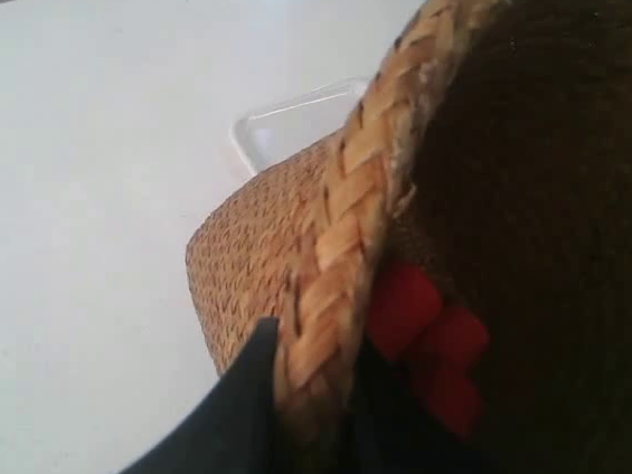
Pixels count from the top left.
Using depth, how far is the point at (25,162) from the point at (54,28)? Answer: 17.6 cm
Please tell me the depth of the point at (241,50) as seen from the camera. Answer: 62.0 cm
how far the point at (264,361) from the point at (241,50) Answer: 58.0 cm
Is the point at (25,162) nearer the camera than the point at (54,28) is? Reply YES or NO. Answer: YES
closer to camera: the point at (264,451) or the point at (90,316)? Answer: The point at (264,451)
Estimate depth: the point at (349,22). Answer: 69.2 cm
